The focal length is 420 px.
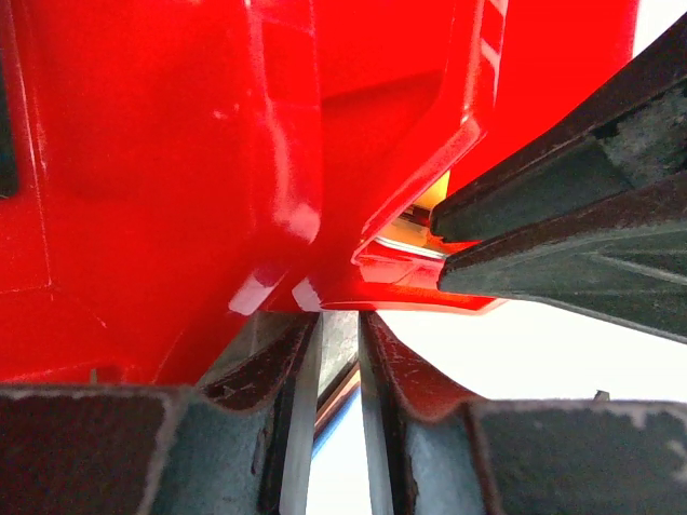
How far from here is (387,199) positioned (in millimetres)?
88

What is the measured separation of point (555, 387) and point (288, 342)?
349 millimetres

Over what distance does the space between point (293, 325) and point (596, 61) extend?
15.6 centimetres

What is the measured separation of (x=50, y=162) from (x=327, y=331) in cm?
10.3

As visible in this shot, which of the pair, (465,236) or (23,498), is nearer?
(23,498)

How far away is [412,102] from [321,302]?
0.184 feet

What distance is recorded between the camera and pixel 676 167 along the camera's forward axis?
4.21 inches

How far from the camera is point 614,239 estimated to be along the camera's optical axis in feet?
0.290

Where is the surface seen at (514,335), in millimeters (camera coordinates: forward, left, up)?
(296, -120, -55)

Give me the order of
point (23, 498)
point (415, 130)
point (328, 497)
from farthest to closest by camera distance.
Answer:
point (328, 497)
point (415, 130)
point (23, 498)

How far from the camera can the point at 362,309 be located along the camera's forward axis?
0.125 m

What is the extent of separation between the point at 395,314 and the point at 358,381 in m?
0.032

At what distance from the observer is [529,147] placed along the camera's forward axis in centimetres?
10.7

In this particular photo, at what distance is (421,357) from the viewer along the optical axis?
94 millimetres

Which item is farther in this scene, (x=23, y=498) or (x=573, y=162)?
(x=573, y=162)

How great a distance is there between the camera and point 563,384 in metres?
0.391

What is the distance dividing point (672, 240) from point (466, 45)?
0.060m

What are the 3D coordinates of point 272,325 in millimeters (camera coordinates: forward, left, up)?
(121, 20, -19)

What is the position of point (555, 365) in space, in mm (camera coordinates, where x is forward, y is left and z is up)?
(370, -187, -95)

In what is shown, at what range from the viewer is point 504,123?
0.613 ft

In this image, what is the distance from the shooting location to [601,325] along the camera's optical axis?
489mm

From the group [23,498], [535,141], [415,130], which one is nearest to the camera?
[23,498]

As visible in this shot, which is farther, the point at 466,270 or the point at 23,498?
the point at 466,270
